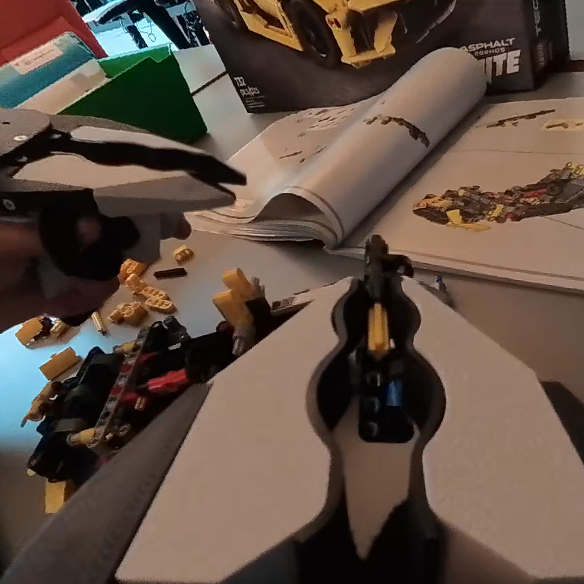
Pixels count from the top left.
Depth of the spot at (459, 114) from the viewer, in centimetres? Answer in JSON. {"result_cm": 39.5}
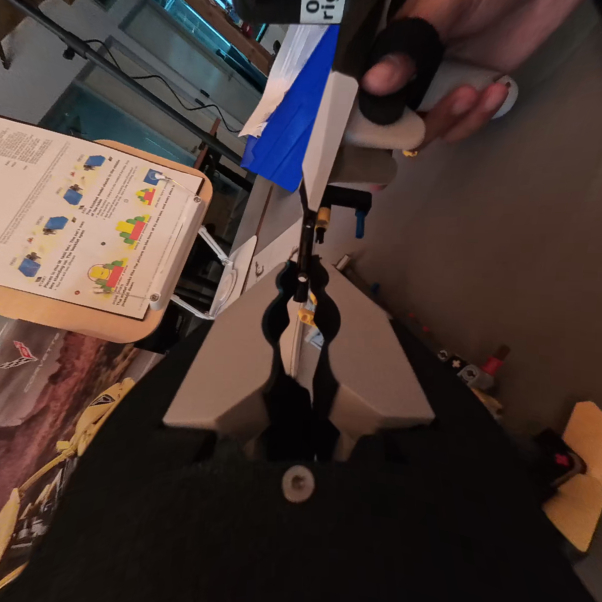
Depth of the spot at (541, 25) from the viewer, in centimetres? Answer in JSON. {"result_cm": 14.5}
